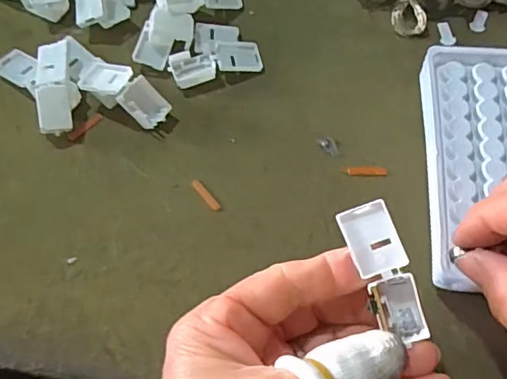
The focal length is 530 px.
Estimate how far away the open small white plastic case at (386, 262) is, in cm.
20.7
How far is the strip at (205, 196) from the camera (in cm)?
28.8
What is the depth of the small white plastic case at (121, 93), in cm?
30.1
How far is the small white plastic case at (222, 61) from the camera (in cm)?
31.7
